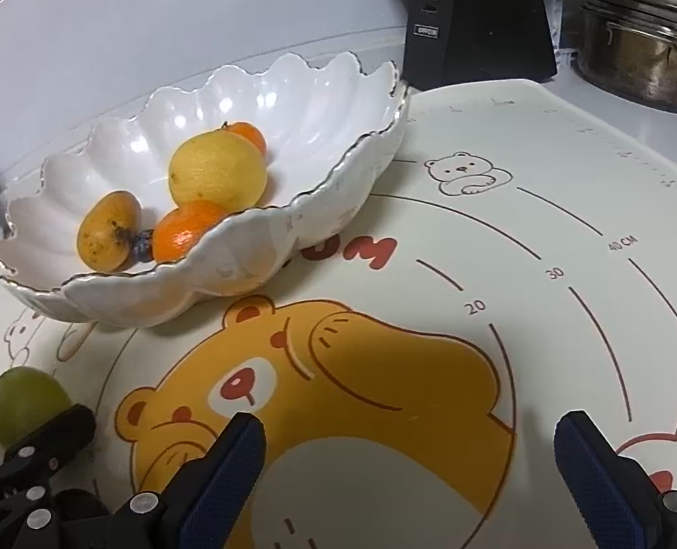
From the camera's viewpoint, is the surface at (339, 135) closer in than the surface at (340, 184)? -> No
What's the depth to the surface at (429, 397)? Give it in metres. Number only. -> 0.155
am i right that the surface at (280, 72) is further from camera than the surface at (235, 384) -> Yes
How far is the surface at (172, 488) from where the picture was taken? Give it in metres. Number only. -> 0.078
